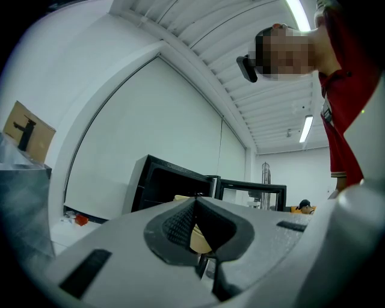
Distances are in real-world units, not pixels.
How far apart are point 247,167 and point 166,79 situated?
3.41m

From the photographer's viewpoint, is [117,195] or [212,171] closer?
[117,195]

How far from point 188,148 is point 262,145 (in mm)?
3747

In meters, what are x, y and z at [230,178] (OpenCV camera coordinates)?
(0.881, 0.604, 2.053)

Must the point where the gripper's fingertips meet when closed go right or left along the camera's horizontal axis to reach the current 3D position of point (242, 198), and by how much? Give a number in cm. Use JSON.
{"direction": "right", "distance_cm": 26.4}

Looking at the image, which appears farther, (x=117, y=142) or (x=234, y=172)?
(x=234, y=172)

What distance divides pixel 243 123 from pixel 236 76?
1.39 meters

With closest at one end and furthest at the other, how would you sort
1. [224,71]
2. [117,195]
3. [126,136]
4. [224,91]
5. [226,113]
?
[117,195]
[126,136]
[224,71]
[224,91]
[226,113]

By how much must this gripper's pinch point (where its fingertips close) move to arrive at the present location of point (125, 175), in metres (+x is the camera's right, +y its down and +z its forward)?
(-0.613, 0.145, 0.585)

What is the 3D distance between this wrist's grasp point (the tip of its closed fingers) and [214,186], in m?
0.42

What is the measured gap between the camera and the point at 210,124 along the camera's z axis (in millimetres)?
1726

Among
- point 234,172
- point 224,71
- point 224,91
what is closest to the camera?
point 224,71

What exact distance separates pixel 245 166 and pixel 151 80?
3.53m

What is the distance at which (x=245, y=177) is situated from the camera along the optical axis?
9.485 feet

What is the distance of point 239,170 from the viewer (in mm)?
2572

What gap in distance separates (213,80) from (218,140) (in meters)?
1.25

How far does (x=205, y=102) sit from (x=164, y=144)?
133.5 cm

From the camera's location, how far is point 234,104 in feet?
6.76

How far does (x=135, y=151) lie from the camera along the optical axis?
2.568ft

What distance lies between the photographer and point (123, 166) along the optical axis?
2.267 feet

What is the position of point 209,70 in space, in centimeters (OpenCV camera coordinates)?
(31.7, -164.4, 138.8)

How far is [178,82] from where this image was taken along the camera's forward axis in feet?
4.07

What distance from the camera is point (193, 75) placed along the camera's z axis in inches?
52.73

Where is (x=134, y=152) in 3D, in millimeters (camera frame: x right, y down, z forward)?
(-560, -19, 774)

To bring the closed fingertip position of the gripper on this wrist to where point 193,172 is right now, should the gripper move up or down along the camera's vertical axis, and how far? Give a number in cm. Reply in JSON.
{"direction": "down", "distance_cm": 3.6}

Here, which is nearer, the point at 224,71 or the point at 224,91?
the point at 224,71

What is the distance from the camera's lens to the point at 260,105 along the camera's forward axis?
1856 mm
